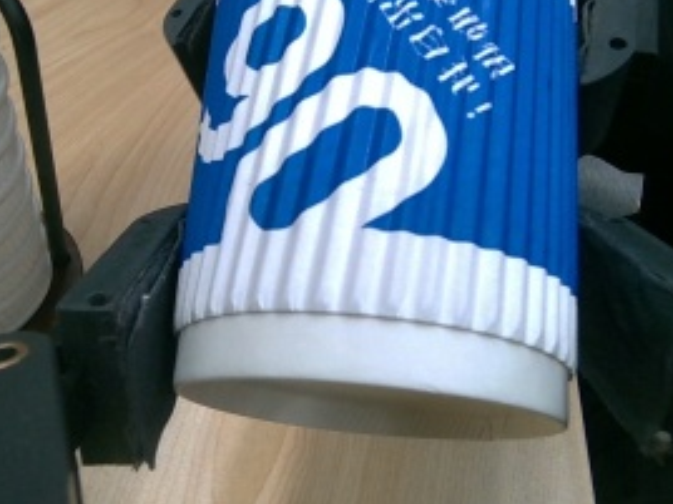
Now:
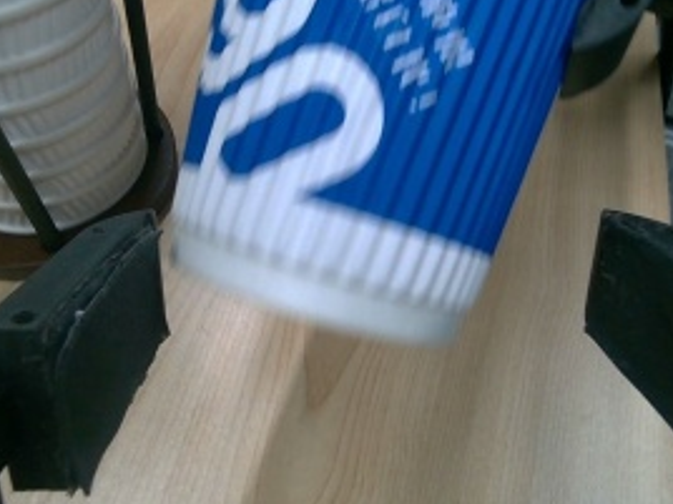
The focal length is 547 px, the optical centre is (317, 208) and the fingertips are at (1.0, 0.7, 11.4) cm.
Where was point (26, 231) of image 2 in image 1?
out of view
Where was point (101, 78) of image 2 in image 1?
[1, 209]
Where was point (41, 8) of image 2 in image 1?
out of view
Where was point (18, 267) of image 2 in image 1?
out of view
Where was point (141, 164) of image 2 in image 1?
[45, 290]
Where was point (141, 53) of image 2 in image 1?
[48, 178]
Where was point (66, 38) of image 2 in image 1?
out of view
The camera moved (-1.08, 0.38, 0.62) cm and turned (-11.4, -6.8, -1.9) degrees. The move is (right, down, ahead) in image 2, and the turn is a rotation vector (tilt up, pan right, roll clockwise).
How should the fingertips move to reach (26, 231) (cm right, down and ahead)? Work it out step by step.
Same point in image 1: out of view, so can't triangulate
Estimated depth ≈ 20.2 cm
Right of the camera = (x - centre x) × depth / focal length = (26 - 317) × 20.2 / 547 = -10.7 cm
Down from the camera = (y - centre y) × depth / focal length = (231 - 208) × 20.2 / 547 = 0.8 cm
Offset = (right, down, depth) - fingertips = (-10.7, 0.8, 20.2) - (1.0, 0.7, 11.4) = (-11.7, 0.1, 8.8) cm
If I closed now, would that point be between the fingertips? no
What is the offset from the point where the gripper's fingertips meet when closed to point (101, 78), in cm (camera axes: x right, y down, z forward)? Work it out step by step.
Same point in image 1: (1, 209)
Lens distortion: small, but the parallax is too slight for a reliable depth
Estimated depth ≈ 17.7 cm
Right of the camera = (x - centre x) × depth / focal length = (101 - 317) × 17.7 / 547 = -7.0 cm
Down from the camera = (y - centre y) × depth / focal length = (78 - 208) × 17.7 / 547 = -4.2 cm
Offset = (right, down, depth) - fingertips = (-7.0, -4.2, 17.7) - (1.0, 0.7, 11.4) = (-8.0, -4.9, 6.3) cm
If I closed now, would that point be between the fingertips? no
